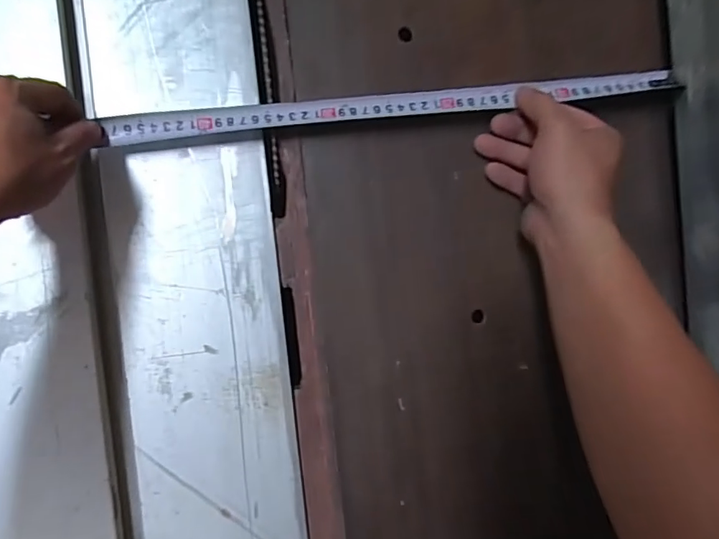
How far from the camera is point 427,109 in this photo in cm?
42.1

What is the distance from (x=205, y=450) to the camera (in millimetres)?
403

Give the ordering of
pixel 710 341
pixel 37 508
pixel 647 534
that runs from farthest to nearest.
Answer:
pixel 710 341, pixel 37 508, pixel 647 534

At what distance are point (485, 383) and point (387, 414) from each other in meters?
0.092

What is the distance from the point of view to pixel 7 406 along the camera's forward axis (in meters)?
0.375

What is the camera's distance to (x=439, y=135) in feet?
1.422

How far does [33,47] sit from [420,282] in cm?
36.9

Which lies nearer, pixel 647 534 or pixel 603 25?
pixel 647 534

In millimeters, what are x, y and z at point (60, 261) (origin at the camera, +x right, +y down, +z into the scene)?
(-240, -7, 382)

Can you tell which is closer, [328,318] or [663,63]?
[328,318]

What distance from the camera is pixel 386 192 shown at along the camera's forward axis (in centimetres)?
42.9

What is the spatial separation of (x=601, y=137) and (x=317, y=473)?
344 mm

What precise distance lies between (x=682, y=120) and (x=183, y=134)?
42.0 centimetres

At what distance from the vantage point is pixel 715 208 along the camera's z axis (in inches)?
17.03

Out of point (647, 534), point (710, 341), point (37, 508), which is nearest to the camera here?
point (647, 534)

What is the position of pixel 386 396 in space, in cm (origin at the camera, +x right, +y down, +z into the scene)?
(2.3, 10.9, 43.1)

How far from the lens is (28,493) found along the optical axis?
37.6cm

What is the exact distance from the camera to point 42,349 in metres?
0.381

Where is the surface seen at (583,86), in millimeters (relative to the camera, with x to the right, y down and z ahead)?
(192, -158, 448)

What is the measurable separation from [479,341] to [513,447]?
9.8cm

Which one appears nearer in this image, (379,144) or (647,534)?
(647,534)

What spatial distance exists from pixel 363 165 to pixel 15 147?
0.828 feet

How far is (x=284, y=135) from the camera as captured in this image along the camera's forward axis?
0.417 metres
